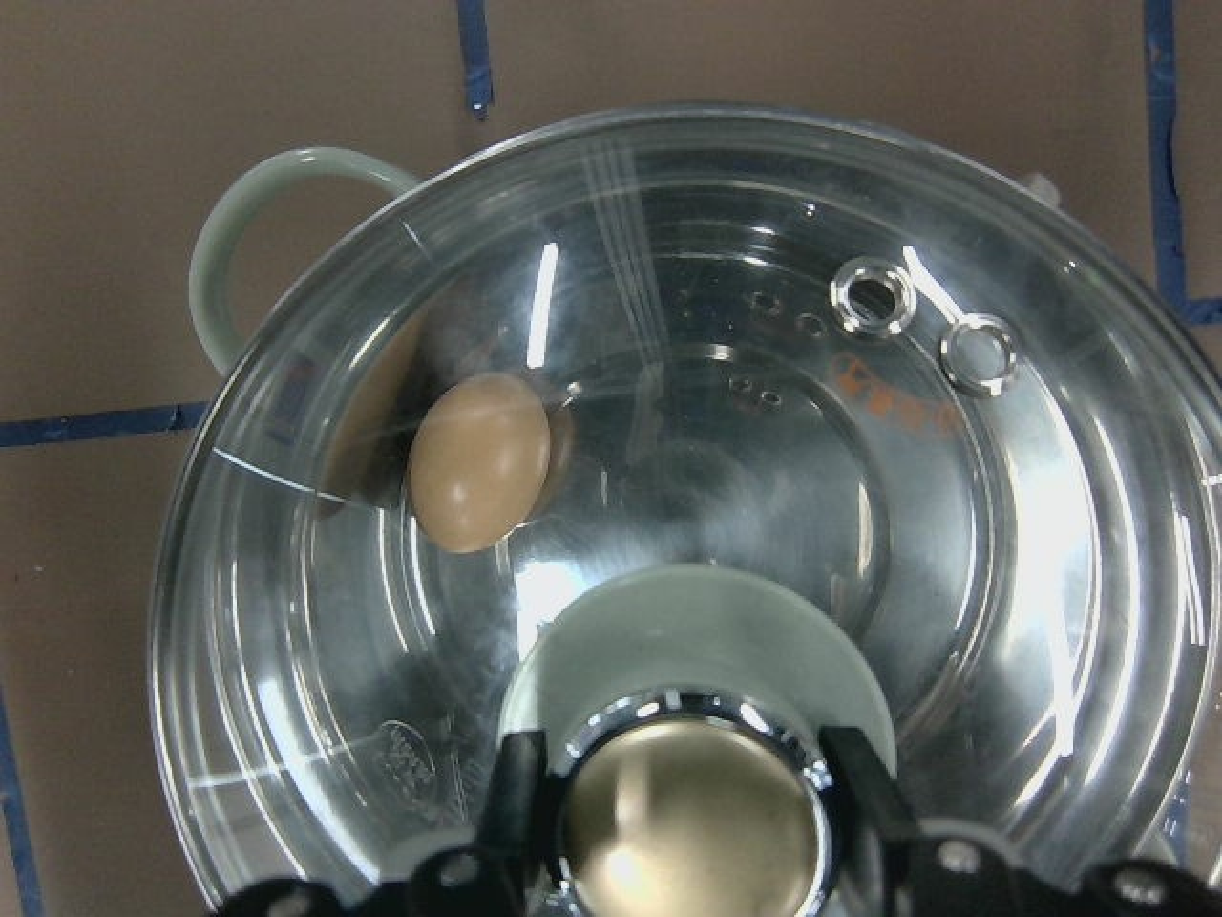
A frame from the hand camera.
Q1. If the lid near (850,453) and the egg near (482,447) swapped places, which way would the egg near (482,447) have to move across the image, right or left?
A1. right

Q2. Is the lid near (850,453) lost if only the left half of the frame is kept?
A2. yes

